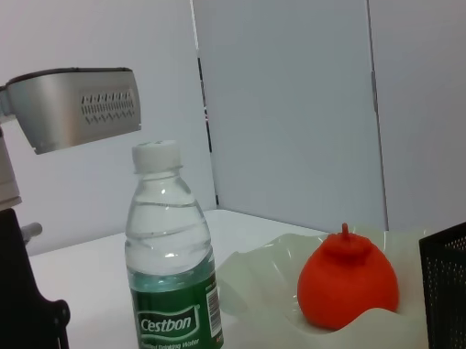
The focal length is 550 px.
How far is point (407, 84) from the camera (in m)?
0.610
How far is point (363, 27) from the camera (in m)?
0.649
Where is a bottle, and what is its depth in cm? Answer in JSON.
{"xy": [172, 267], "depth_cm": 37.4}
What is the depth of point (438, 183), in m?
0.601
